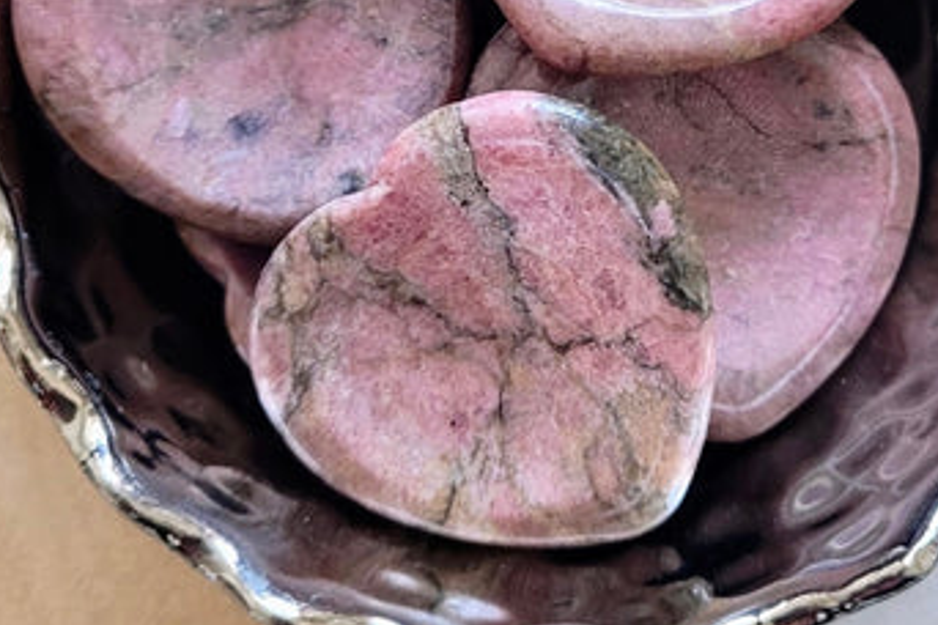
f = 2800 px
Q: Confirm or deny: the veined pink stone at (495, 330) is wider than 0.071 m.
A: no
